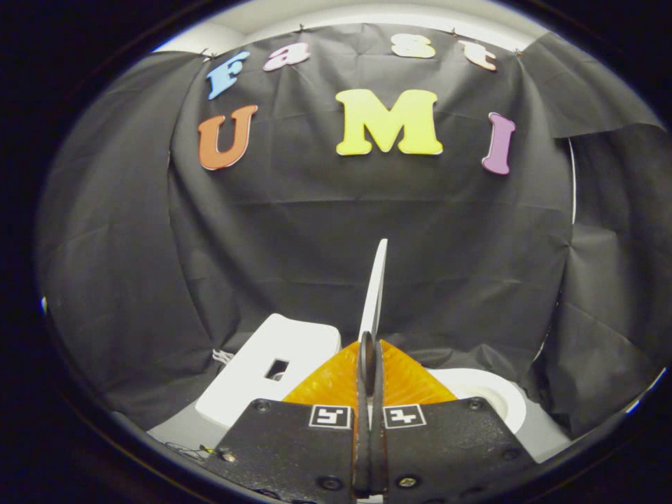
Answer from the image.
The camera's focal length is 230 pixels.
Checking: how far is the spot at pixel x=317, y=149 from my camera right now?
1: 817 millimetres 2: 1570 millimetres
1
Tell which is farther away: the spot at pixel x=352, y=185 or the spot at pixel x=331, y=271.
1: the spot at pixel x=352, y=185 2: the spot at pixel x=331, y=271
2
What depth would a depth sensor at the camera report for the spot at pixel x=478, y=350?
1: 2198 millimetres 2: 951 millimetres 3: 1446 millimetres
2
